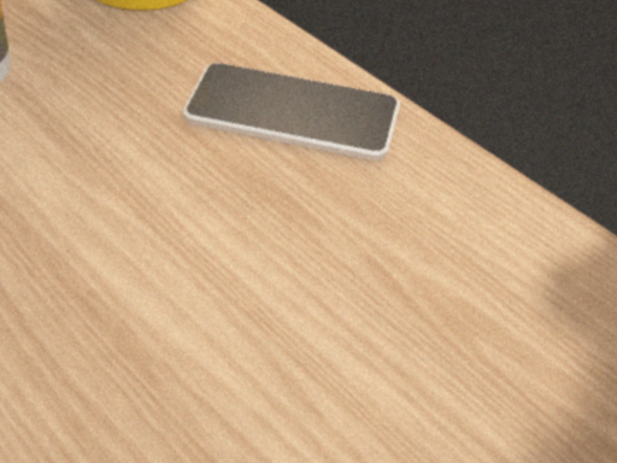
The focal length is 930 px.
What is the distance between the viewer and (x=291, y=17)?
213.0 centimetres

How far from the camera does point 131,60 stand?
70.8cm

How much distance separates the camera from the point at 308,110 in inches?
26.20

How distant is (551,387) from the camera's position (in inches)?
20.41

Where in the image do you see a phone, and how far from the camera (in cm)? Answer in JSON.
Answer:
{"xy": [294, 111], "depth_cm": 66.3}

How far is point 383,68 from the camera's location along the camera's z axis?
6.591 feet
